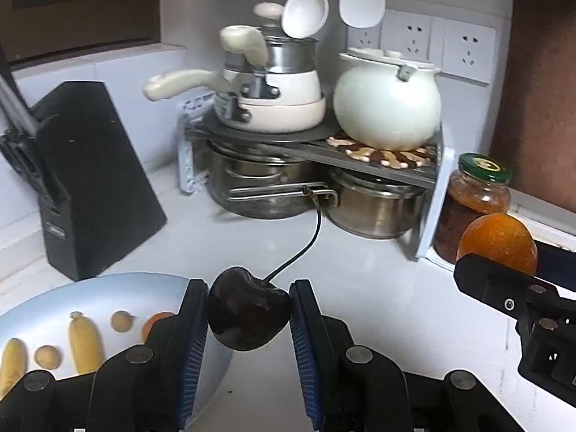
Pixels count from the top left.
(1) Hey, quick one: is the dark cherry or the black knife block at (x=99, y=208) the smaller object in real life?
Solution: the dark cherry
(2) The orange at (x=496, y=237) stays where it is. Does the dark cherry need to move up or down in the image to get there?
Solution: up
(3) What 3D move in camera directions (left/right, up/down, forward/back) takes the orange at (x=496, y=237) to the position of the black knife block at (x=99, y=208)?
Solution: left 29.3 centimetres, up 0.7 centimetres and forward 25.9 centimetres
